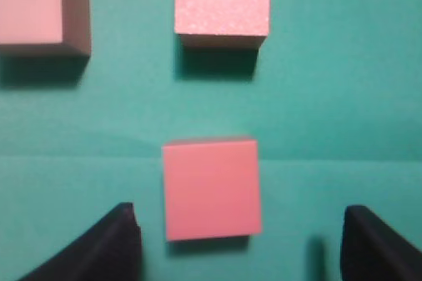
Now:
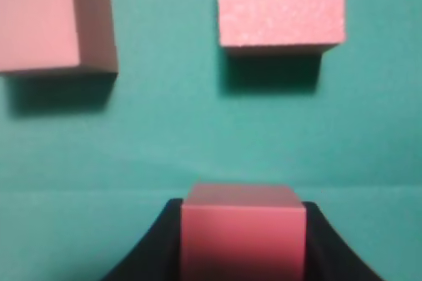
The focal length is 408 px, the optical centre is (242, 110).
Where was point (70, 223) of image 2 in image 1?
[41, 183]
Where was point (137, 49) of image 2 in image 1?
[108, 38]
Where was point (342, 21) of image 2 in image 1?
[268, 18]
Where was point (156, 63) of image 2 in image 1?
[123, 50]
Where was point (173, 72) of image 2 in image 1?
[138, 58]
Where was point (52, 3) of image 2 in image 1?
out of view
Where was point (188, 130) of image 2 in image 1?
[147, 107]
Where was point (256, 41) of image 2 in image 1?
[203, 30]
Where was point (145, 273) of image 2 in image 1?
on the gripper
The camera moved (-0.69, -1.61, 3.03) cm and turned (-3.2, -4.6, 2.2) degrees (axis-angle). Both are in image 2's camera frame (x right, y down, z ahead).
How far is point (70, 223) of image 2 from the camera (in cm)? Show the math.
In image 1: (41, 183)
Lens distortion: small
With the camera's turn undone = (41, 183) rotated by (3.2, 4.6, -2.2) degrees = (84, 164)
Parallax in y = 164 - 223 = -59 px
Pixels from centre = 164 - 110 = 54 px
Depth = (focal length * move down - pixels from centre * move ahead) / parallax = (408 * (-1.61) - 54 * 3.03) / (-59) = (-656.88 - 163.62) / (-59) = -820.5 / (-59) = 13.9 cm
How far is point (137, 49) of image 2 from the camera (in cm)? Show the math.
In image 1: (108, 38)
Lens distortion: small
With the camera's turn undone = (108, 38) rotated by (3.2, 4.6, -2.2) degrees = (139, 21)
Parallax in y = 21 - 49 = -28 px
Pixels from centre = 21 - 110 = -89 px
Depth = (focal length * move down - pixels from centre * move ahead) / parallax = (408 * (-1.61) - (-89) * 3.03) / (-28) = (-656.88 - (-269.67)) / (-28) = -387.21 / (-28) = 13.8 cm
